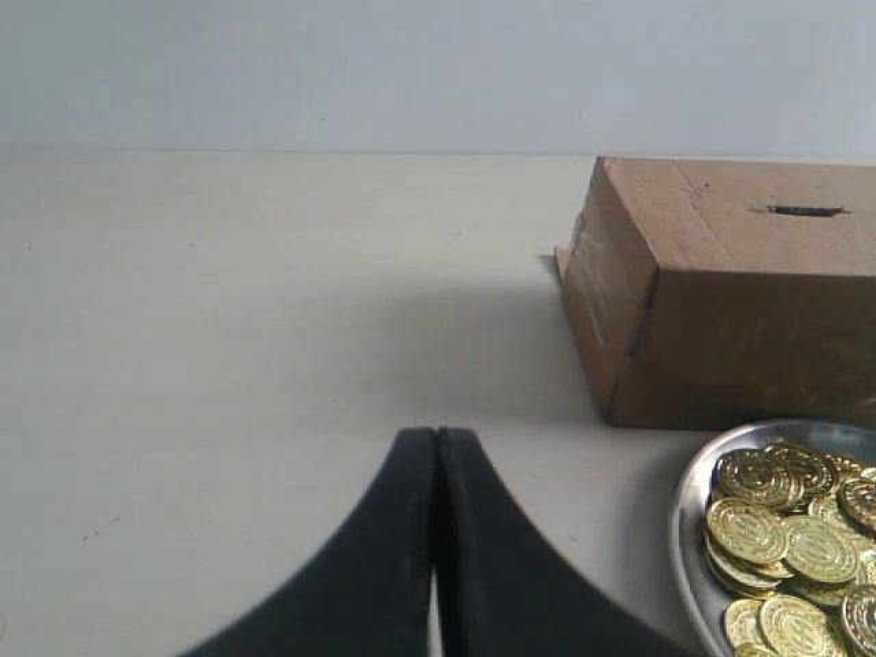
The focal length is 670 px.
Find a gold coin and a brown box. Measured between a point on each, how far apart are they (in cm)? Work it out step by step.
Gold coin: at (819, 555), depth ≈ 30.4 cm
Brown box: at (719, 279), depth ≈ 31.8 cm
Difference in the image plane ≈ 12.9 cm
Depth difference = 31.8 - 30.4 = 1.4 cm
Distance = sqrt(difference in the image plane^2 + depth difference^2) = sqrt(12.9^2 + 1.4^2) = 13.0 cm
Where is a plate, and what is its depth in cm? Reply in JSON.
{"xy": [704, 596], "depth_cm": 29.1}
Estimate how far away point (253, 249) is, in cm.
51.3
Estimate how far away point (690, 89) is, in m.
0.671
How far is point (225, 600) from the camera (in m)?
0.282
